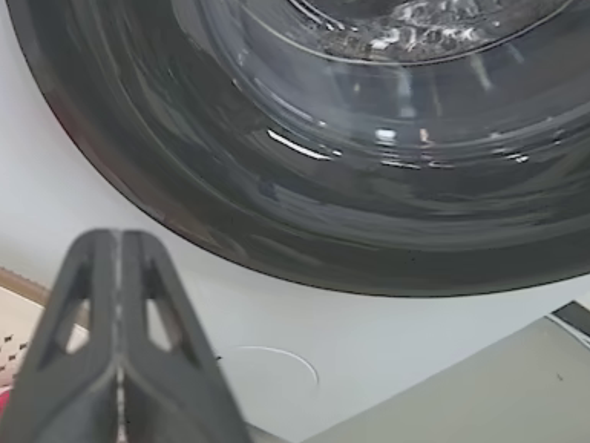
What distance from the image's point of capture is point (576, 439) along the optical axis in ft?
3.947

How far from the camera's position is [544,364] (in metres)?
1.273

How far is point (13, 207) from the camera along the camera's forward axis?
51.5 centimetres

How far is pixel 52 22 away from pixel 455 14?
248 mm

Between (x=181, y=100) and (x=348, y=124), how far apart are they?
0.109m

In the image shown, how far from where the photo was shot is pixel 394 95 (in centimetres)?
48.5

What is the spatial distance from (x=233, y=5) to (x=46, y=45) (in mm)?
109

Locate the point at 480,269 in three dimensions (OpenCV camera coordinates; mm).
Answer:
(114, 29, 521)

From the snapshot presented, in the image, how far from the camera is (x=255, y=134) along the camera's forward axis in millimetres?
452

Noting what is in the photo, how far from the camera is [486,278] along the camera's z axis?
52.6 cm

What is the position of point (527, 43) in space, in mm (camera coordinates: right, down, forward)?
(139, -110, 487)

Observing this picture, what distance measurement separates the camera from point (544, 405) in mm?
1206

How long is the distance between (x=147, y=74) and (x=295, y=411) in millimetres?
432

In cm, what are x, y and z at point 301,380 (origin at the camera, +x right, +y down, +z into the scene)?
(0.1, 14.1, 70.2)

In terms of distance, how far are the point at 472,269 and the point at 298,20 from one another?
19.8cm

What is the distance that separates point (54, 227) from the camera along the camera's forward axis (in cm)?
53.2

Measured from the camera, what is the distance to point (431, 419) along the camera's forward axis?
3.276 feet
